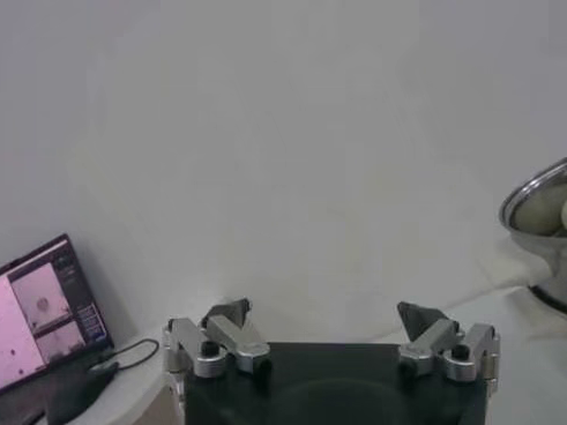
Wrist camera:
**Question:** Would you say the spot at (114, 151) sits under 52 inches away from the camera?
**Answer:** yes

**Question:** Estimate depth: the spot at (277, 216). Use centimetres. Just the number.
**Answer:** 72

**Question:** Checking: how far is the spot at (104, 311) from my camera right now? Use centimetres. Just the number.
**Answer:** 83

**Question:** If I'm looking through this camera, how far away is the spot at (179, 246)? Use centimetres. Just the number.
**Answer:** 78

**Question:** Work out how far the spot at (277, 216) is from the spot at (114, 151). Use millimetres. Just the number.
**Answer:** 350

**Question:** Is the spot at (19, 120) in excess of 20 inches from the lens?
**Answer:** yes

